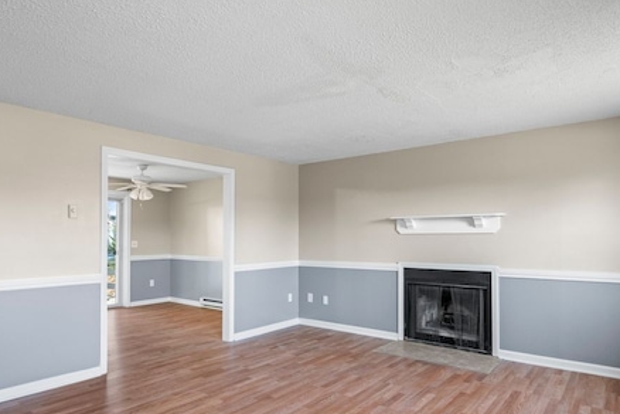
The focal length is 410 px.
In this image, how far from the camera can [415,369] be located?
12.9ft

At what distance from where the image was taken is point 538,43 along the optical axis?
241 cm

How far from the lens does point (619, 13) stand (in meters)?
2.11

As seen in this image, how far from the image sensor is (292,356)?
4.33m

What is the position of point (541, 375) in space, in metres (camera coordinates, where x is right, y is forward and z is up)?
(2.17, 3.78, -1.58)

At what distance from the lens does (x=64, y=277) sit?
3.53 m

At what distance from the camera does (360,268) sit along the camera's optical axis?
5439 mm

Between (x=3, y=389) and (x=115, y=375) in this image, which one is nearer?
(x=3, y=389)

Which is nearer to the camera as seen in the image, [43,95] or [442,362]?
[43,95]

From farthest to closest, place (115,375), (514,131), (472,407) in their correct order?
(514,131) → (115,375) → (472,407)

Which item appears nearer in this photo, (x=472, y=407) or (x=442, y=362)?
(x=472, y=407)

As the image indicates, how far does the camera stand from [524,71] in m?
2.82

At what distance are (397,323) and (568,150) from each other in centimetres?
263

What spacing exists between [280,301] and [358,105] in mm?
3214

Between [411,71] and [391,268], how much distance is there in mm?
2939

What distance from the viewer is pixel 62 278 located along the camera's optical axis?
3.51m

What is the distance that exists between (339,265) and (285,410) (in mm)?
2826

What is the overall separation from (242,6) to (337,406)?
2.75 meters

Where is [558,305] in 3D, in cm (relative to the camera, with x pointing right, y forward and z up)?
(245, 404, -98)

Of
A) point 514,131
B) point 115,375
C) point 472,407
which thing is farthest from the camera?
point 514,131

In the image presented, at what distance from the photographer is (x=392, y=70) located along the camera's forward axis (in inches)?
109

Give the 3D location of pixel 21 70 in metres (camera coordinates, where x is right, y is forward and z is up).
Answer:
(-1.87, 2.68, 0.88)

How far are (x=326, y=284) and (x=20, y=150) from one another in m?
3.86
